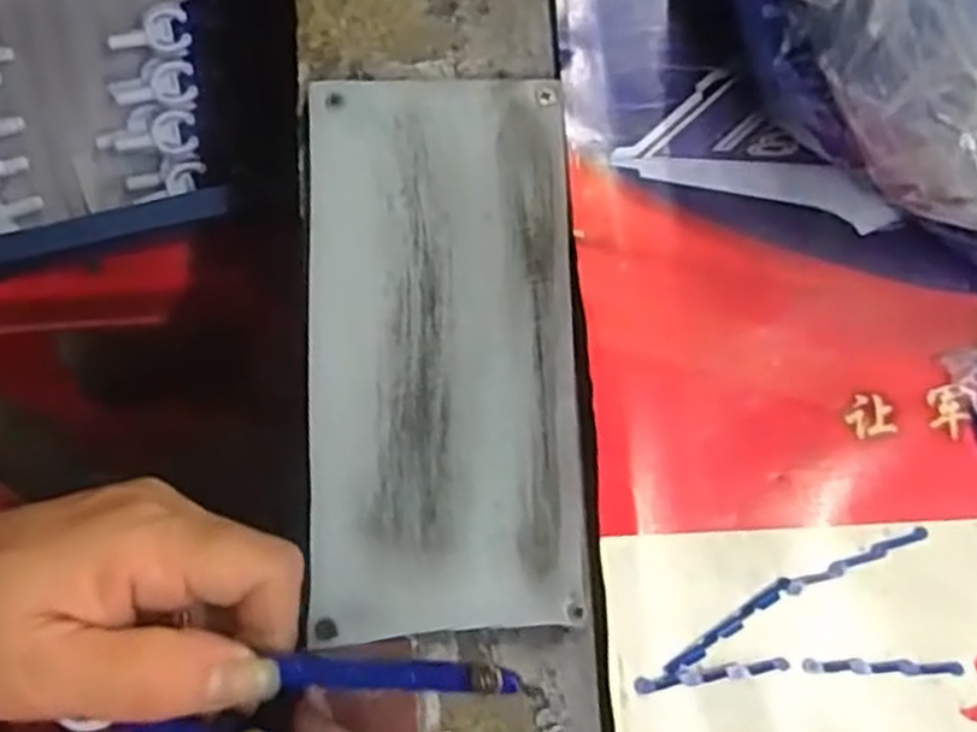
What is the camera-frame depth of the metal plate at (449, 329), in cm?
32.1
